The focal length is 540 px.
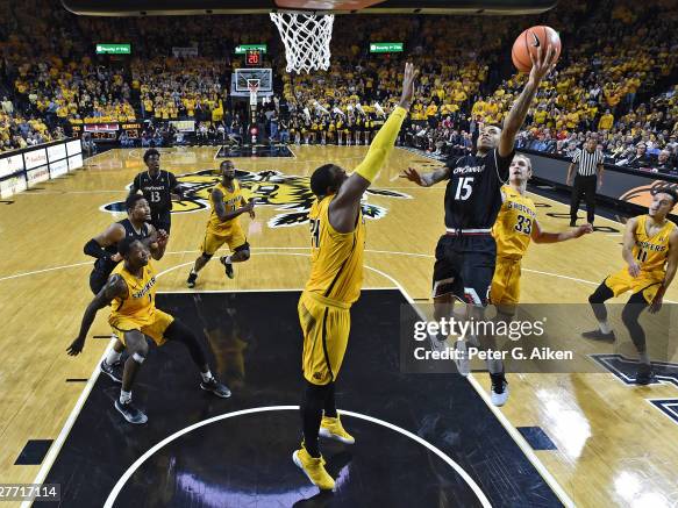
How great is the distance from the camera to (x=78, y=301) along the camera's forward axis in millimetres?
6662

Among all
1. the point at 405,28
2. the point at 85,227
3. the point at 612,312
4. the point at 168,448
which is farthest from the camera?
the point at 405,28

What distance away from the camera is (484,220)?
391 centimetres

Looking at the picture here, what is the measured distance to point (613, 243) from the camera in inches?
373

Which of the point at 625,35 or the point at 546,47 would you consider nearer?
the point at 546,47

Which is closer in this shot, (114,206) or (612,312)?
(612,312)

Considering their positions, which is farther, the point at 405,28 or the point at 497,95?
the point at 405,28

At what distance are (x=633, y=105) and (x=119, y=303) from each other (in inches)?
803

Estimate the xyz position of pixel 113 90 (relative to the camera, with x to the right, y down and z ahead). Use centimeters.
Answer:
(-1195, -869, 2848)

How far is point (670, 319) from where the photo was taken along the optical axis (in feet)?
21.0

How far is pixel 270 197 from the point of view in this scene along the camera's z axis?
524 inches

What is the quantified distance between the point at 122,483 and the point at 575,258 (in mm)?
7447

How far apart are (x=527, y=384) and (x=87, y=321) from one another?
12.0 ft

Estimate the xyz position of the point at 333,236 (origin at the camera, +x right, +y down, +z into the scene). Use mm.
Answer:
(-33, -99, 3049)

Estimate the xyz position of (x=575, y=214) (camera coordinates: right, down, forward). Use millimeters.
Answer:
(4652, -780, 10642)

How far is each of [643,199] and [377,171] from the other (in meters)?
10.5

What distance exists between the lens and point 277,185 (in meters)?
14.8

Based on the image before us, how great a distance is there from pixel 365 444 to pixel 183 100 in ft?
90.4

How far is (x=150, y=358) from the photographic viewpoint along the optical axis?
513 cm

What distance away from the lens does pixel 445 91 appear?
28875 mm

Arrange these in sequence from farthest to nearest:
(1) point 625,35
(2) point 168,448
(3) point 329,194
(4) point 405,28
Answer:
(4) point 405,28
(1) point 625,35
(2) point 168,448
(3) point 329,194

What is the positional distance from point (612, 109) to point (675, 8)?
25.7 feet

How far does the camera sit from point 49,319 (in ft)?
20.1
